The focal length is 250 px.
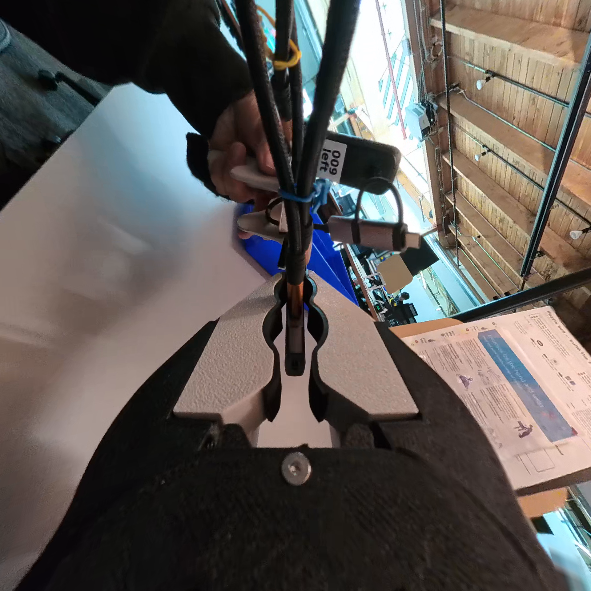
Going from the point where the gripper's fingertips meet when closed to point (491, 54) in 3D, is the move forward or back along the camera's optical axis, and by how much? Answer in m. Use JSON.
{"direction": "forward", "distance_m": 3.326}

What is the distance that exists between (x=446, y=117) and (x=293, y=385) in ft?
21.335

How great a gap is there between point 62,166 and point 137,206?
59mm

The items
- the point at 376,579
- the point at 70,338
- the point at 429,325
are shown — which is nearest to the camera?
the point at 376,579

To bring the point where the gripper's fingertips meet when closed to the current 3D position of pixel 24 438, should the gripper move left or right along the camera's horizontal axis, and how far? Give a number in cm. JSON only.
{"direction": "left", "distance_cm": 12.9}

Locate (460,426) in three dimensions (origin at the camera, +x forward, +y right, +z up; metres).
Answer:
(0.061, 0.041, -0.032)

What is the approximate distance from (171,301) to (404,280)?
6.818 feet

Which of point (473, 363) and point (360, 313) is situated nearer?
point (360, 313)

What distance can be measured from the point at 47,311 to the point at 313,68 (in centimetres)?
661.7

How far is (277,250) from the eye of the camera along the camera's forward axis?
41.2 centimetres

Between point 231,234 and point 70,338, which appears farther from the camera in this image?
point 231,234

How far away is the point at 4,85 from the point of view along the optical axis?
900 millimetres

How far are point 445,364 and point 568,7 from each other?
163.16 inches

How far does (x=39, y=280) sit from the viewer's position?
150mm

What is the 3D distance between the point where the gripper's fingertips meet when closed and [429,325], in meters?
0.512

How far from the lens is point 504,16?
299.2 centimetres

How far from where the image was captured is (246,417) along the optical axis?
0.068 metres

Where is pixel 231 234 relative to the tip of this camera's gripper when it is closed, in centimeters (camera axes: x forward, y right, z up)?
(24.2, -10.2, 8.2)

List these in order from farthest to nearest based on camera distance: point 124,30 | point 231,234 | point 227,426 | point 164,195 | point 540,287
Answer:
point 540,287, point 231,234, point 164,195, point 124,30, point 227,426

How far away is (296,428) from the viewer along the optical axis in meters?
0.325

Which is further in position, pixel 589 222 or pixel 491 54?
pixel 491 54

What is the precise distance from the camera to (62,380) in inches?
5.50

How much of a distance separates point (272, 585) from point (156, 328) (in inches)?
8.00

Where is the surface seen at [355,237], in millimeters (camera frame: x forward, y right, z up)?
(147, 36, 34)

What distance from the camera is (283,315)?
0.290 m

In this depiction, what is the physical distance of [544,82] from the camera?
294.7 cm

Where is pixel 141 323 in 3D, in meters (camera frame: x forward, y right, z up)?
(0.196, -0.122, -0.022)
